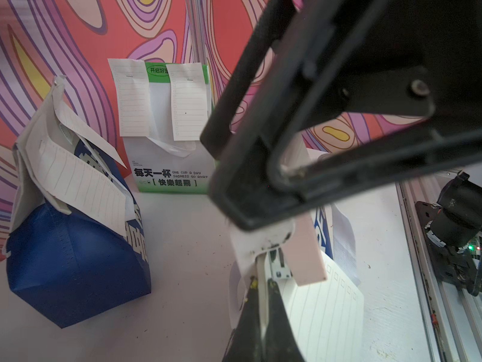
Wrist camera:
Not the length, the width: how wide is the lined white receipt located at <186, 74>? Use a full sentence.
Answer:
The width of the lined white receipt located at <186, 74> is 7.2 centimeters.
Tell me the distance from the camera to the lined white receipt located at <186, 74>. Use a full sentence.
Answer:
In camera coordinates, the lined white receipt located at <186, 74> has a depth of 40.2 centimeters.
